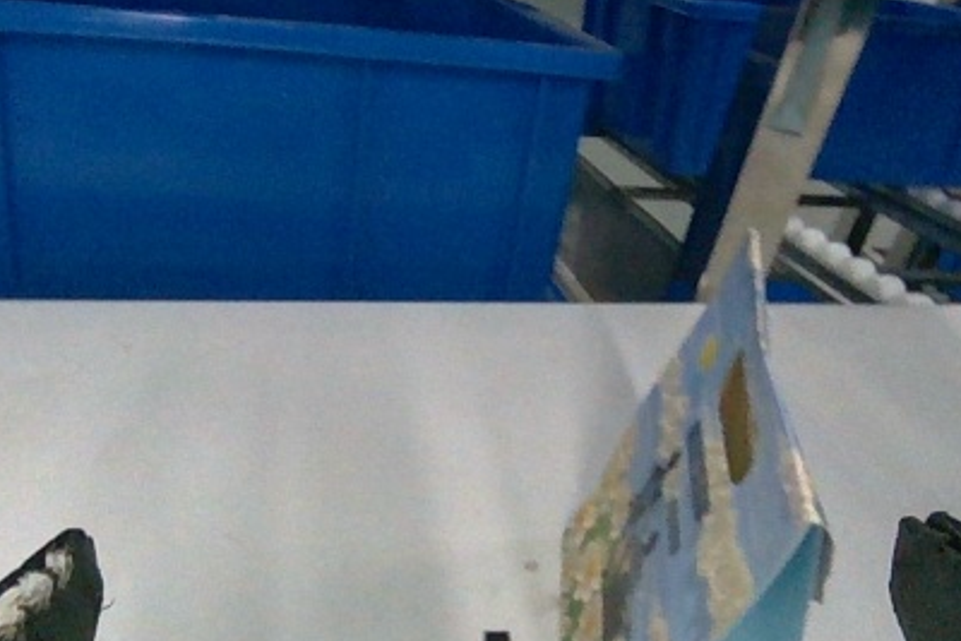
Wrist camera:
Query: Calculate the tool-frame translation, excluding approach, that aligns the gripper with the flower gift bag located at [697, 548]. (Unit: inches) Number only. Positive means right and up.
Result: 2.7, -4.6
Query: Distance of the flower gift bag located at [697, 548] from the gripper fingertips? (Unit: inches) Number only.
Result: 7.3
